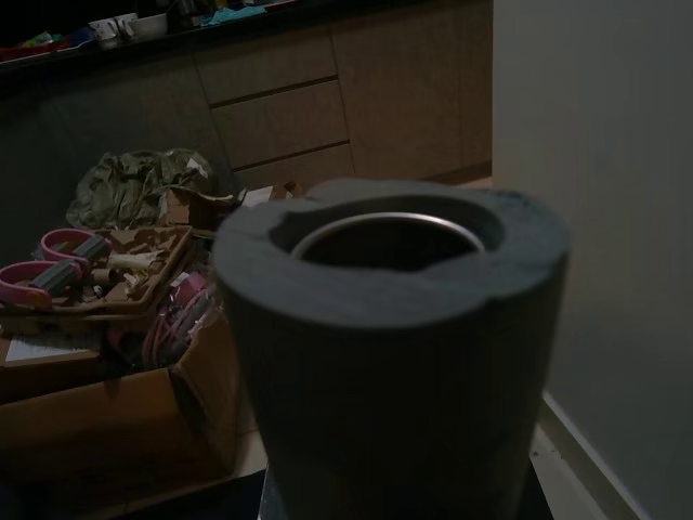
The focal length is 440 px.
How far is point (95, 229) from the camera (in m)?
1.142
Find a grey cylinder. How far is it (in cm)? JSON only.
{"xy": [395, 346], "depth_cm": 5.2}
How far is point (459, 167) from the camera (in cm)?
163.4
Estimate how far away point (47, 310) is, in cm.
76.7
